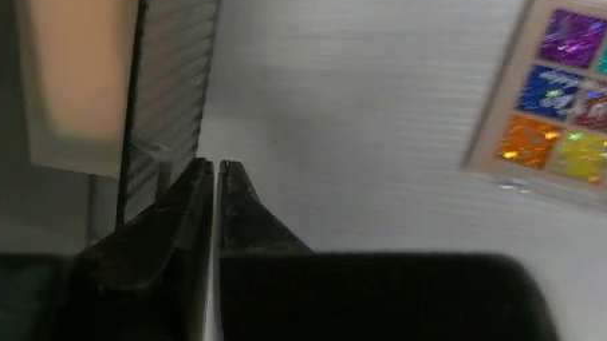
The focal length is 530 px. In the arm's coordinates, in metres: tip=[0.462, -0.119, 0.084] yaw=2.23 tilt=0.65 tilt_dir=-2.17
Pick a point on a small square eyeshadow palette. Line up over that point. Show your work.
Small square eyeshadow palette: pixel (580, 111)
Where the gripper would land: (264, 107)
Offset right in the picture ≈ 0.113 m
Offset up in the picture ≈ 0.007 m
Picture right, in the arm's axes = (cos(yaw), sin(yaw)) = (cos(2.23), sin(2.23)) = (-0.612, 0.790)
Picture up, in the arm's axes = (-sin(yaw), cos(yaw)) = (-0.790, -0.612)
Move = offset right × picture right + offset up × picture up = 0.113 × (-0.612, 0.790) + 0.007 × (-0.790, -0.612) = (-0.075, 0.085) m
New position = tip + move = (0.462, -0.119) + (-0.075, 0.085) = (0.387, -0.034) m
Distance to move = √((-0.075)² + 0.085²) = 0.113 m
Lined up before moving (within 0.02 m)? 0.113 ≥ 0.02, so no
